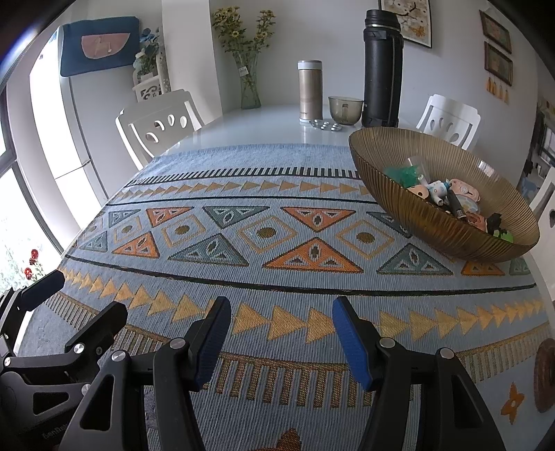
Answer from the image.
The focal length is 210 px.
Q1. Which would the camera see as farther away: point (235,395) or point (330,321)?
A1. point (330,321)

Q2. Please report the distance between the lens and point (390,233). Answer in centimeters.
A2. 20.1 centimetres

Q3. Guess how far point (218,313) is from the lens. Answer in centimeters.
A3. 9.6 centimetres

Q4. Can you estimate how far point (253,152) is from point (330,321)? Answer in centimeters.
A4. 33.8 centimetres

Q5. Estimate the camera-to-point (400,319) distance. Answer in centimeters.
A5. 13.6 centimetres

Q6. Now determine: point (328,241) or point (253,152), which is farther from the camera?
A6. point (253,152)

